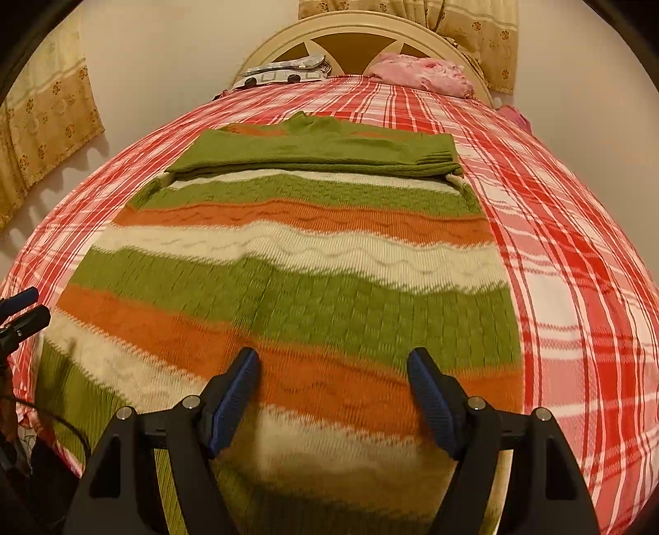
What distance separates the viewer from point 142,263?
0.543ft

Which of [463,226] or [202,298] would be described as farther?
[463,226]

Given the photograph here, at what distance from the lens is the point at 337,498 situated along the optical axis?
0.252 feet

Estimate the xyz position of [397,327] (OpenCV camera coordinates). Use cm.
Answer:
(3.3, 2.2, 12.2)

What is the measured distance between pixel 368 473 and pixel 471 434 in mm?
50

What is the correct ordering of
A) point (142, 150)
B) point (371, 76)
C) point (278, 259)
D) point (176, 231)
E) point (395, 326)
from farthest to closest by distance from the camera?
point (371, 76) > point (142, 150) > point (176, 231) > point (278, 259) > point (395, 326)

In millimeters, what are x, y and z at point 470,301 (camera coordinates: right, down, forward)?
(79, 10, 127)

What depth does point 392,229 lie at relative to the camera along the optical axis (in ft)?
0.543

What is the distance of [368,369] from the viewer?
0.362ft

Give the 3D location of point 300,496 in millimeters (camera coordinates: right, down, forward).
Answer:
(-13, 90, 78)

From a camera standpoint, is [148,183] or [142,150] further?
[142,150]

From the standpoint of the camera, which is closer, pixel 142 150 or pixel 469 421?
pixel 469 421

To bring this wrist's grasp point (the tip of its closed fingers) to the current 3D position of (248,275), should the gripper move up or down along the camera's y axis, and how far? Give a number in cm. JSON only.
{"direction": "up", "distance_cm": 4.1}

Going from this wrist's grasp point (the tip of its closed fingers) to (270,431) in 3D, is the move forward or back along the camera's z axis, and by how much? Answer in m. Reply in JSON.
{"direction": "back", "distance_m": 0.034}

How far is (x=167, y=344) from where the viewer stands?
12.1 centimetres

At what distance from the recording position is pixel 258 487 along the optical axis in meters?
0.080

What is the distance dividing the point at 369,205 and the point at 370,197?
0.56 inches

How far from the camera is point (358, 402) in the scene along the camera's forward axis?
0.102m

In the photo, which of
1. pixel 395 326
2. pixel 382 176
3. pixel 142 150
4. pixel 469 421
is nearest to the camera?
pixel 469 421

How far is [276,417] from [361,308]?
0.226 ft

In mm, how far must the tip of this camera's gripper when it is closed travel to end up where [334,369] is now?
18

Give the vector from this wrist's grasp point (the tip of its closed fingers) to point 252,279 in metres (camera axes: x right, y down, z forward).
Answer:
(-0.048, -0.039, 0.014)

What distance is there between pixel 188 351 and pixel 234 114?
69.8 cm

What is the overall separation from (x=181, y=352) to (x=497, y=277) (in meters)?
0.195

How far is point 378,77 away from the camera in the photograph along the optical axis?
38.27 inches

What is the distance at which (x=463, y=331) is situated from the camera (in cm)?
11.7

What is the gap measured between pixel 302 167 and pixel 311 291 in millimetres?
161
